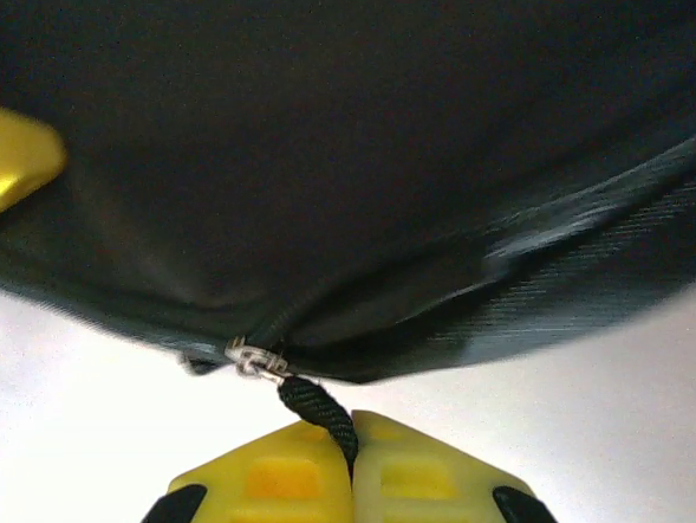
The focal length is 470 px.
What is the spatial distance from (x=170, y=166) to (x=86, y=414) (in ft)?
0.426

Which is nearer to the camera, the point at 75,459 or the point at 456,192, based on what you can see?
the point at 456,192

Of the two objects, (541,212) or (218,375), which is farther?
(218,375)

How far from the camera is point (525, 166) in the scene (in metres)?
0.133

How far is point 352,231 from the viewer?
14.3 cm

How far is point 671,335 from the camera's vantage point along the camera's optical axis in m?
0.122

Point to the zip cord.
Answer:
(320, 408)

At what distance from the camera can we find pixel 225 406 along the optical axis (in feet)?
0.589

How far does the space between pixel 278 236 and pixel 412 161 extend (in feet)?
0.157

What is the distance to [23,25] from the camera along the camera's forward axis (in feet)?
0.628

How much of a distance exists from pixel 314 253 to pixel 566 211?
7.2 centimetres

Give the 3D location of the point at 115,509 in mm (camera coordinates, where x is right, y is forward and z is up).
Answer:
(-106, 206, -112)

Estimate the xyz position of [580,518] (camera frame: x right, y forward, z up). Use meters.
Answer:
(0.067, 0.131, -0.074)

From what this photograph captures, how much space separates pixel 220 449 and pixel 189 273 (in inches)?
3.03

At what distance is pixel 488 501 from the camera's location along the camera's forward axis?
60 millimetres

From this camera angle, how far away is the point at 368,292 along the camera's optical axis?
0.437 feet

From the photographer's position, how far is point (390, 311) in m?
0.131

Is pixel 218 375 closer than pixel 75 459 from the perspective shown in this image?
Yes
